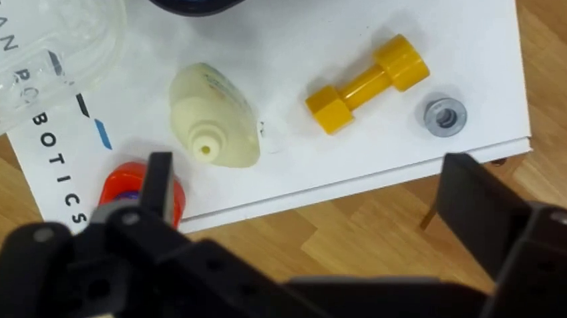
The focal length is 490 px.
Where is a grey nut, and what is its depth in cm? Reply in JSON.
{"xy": [444, 111], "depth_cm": 30.3}
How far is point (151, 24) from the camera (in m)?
0.29
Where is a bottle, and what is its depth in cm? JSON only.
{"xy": [212, 119], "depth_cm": 22.8}
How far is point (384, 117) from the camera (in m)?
0.31
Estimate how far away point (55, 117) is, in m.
0.31
